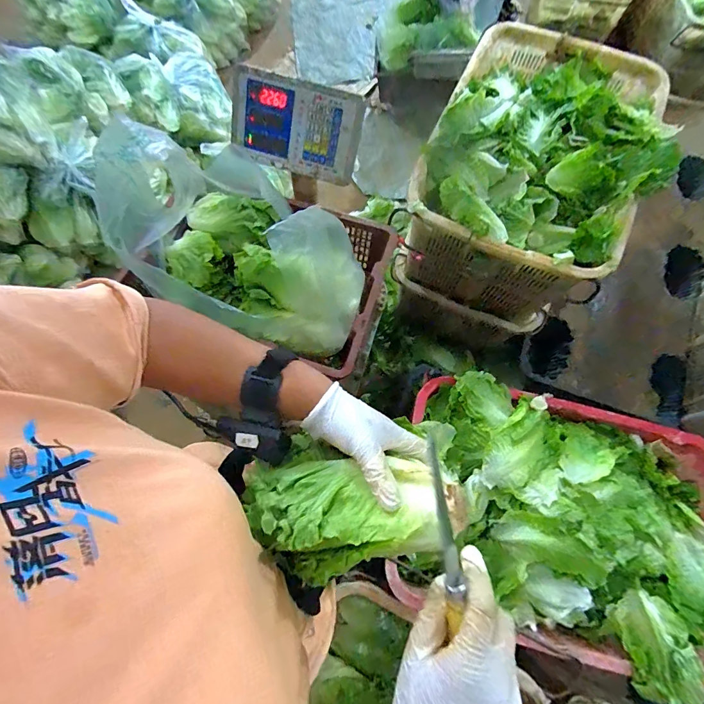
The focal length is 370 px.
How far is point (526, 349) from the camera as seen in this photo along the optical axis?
48.14 inches

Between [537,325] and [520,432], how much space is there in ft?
1.460

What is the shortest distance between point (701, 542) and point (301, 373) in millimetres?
953

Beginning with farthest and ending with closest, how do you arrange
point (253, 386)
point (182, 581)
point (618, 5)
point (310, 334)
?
point (618, 5) > point (310, 334) > point (253, 386) > point (182, 581)

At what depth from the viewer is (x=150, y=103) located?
4.542 ft

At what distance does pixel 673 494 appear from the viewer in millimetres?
839

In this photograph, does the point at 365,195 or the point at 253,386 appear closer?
the point at 253,386

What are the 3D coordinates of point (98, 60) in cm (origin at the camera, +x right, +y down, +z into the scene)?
(-85.7, -98.5, 124.8)

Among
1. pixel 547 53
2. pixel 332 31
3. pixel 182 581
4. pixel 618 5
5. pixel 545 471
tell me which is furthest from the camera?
pixel 332 31

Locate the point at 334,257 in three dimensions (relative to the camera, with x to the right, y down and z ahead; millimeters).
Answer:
(-30, -161, 629)

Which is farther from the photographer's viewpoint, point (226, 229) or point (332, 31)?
point (332, 31)

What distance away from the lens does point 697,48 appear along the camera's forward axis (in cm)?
149.5

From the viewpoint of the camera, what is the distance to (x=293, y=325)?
654mm

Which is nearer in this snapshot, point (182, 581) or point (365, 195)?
point (182, 581)

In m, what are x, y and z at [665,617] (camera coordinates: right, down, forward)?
(0.584, 0.496, 0.689)

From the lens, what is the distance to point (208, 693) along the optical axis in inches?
7.52

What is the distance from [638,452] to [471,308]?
0.535 metres

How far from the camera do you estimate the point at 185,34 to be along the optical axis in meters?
1.608

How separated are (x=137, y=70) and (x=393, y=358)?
1.393 metres

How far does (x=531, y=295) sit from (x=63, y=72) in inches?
62.28

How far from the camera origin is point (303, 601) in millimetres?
362

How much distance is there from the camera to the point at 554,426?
2.674ft

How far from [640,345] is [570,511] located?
38.15 inches
